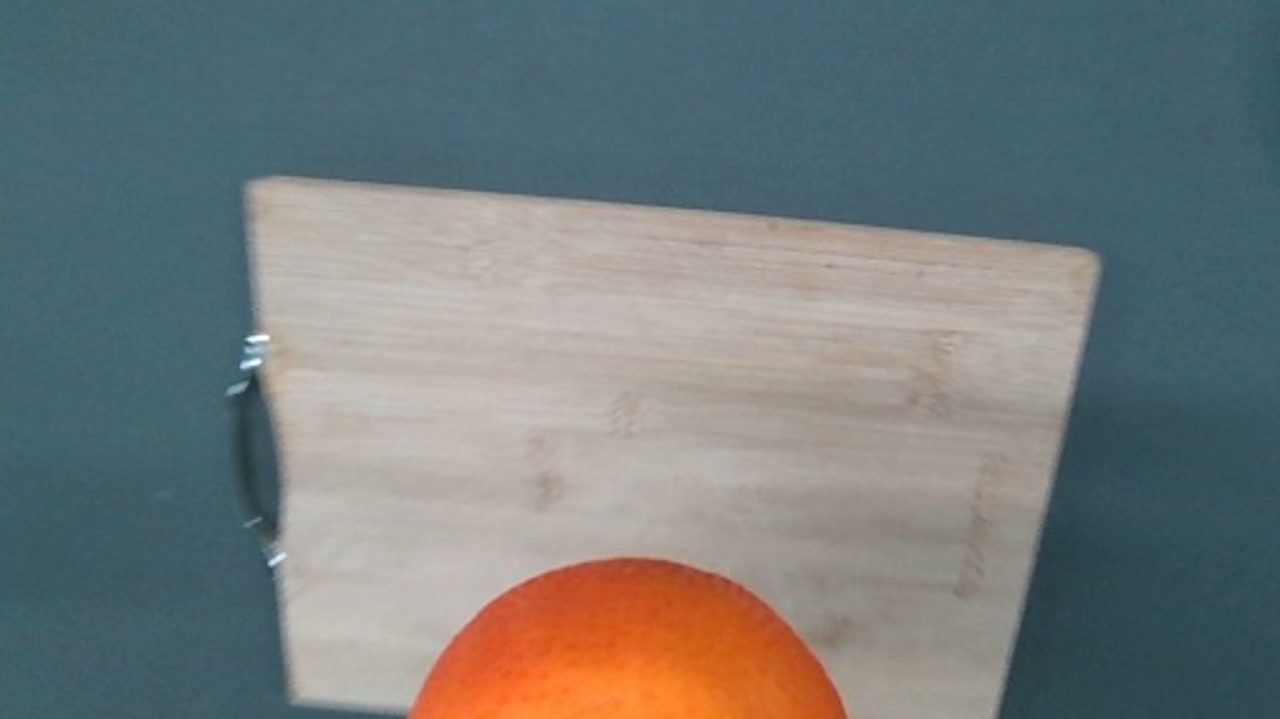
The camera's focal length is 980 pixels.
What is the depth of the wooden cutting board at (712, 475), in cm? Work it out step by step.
Actual size ≈ 32.8 cm
Edges: (275, 438), (1045, 504)
Size in pixels = sqrt((1045 - 275)^2 + (504 - 438)^2) = 773 px
Distance from the camera = focal length * actual size / size in pixels = 980 * 32.8 / 773 = 41.6 cm
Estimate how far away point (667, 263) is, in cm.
38.2
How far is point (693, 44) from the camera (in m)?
0.364
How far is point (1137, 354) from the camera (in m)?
0.402
